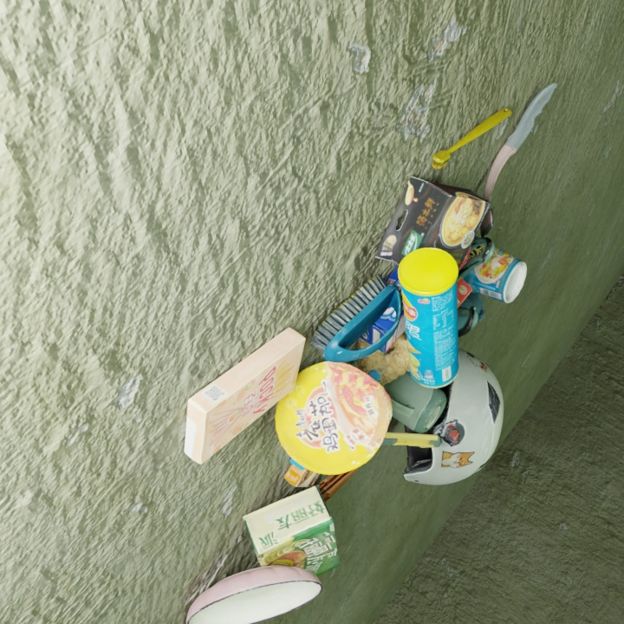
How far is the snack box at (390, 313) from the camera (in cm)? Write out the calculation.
Opposite edges: (352, 347), (471, 288)
Actual size across the view ≈ 18.3 cm
Size in the image = √((471 - 352)² + (347 - 288)²) = 133 px
Focal length ≈ 800 px
Depth = focal length × actual size / size in the image = 800 × 18.3 / 133 = 110.1 cm
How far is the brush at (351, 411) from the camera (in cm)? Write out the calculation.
Opposite edges: (280, 443), (387, 391)
Actual size across the view ≈ 16.7 cm
Size in the image = √((387 - 280)² + (443 - 391)²) = 119 px
Depth = focal length × actual size / size in the image = 800 × 16.7 / 119 = 112.3 cm
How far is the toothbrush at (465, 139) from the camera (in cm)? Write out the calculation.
Opposite edges: (431, 166), (507, 108)
Actual size across the view ≈ 12.6 cm
Size in the image = √((507 - 431)² + (166 - 108)²) = 96 px
Depth = focal length × actual size / size in the image = 800 × 12.6 / 96 = 105.0 cm
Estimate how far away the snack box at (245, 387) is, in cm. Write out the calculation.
Opposite edges: (184, 441), (304, 342)
Actual size across the view ≈ 16.8 cm
Size in the image = √((304 - 184)² + (441 - 342)²) = 156 px
Depth = focal length × actual size / size in the image = 800 × 16.8 / 156 = 86.2 cm
